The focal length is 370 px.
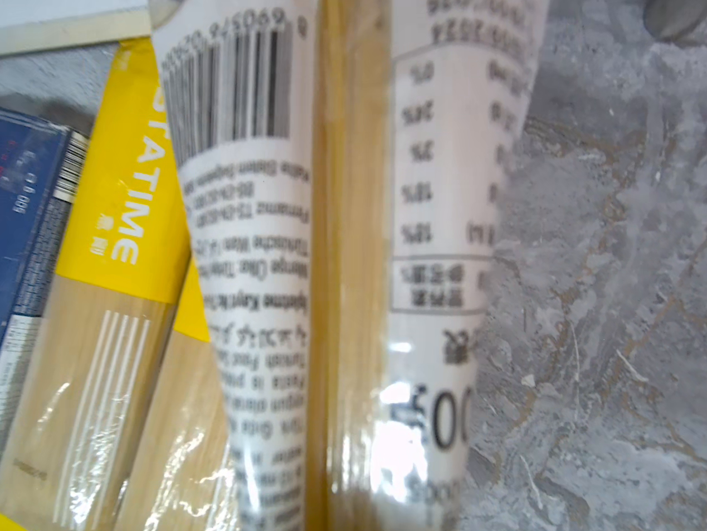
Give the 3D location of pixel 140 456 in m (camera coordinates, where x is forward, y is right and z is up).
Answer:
(0.195, -0.116, -0.097)

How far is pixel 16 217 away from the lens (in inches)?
8.45

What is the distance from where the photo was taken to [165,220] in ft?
0.694

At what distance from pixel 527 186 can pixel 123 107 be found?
0.775 feet

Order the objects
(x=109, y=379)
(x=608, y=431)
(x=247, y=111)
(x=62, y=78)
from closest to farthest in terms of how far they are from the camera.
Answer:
(x=247, y=111) < (x=608, y=431) < (x=109, y=379) < (x=62, y=78)

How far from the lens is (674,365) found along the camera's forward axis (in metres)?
0.178

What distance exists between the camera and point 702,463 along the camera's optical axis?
6.67 inches

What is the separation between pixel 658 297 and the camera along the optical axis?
0.184 m

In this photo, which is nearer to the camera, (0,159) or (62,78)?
(0,159)

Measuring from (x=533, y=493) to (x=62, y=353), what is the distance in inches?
10.28

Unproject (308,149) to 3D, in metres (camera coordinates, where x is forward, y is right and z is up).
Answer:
(0.057, -0.007, 0.016)

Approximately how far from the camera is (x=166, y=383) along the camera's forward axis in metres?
0.199

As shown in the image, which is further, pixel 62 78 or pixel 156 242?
pixel 62 78

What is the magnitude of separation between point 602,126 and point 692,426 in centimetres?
14.1

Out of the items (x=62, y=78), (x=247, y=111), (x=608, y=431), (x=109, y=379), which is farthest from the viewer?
(x=62, y=78)

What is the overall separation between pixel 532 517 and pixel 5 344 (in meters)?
0.302

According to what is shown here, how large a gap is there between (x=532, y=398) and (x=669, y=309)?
75 millimetres

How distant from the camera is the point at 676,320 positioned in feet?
0.593

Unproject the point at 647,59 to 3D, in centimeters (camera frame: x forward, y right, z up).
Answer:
(20.3, 15.2, 9.9)

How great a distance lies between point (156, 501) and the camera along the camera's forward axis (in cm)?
18.3

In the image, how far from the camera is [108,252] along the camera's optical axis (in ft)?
0.688

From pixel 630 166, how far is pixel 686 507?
15.0 cm

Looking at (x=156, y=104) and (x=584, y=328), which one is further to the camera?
(x=156, y=104)
